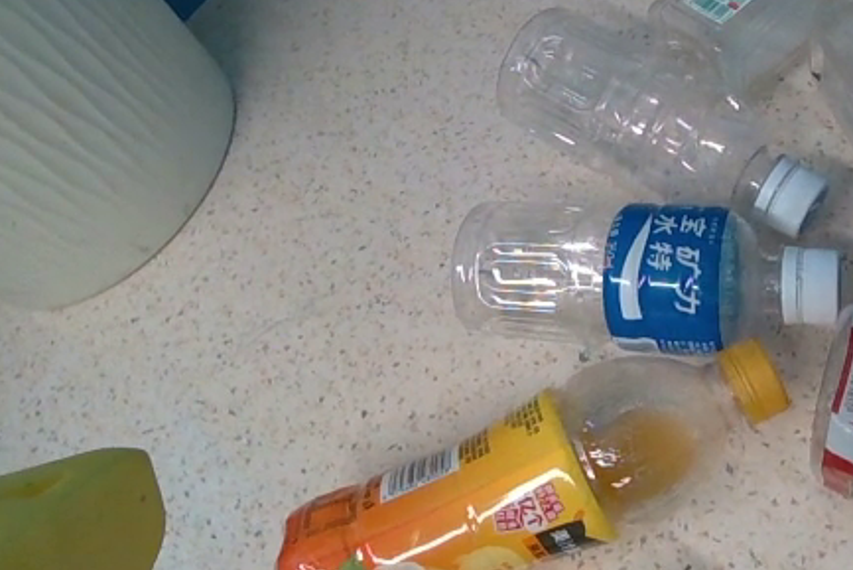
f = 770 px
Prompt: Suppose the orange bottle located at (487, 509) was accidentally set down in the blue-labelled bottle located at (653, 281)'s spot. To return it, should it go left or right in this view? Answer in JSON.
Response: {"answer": "left"}

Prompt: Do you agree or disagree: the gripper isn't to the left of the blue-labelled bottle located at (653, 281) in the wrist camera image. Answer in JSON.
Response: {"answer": "disagree"}

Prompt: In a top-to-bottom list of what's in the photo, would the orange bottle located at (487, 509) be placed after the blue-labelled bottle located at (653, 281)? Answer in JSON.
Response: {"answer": "yes"}

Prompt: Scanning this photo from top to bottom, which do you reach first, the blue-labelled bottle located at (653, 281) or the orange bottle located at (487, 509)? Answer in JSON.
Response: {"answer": "the blue-labelled bottle"}

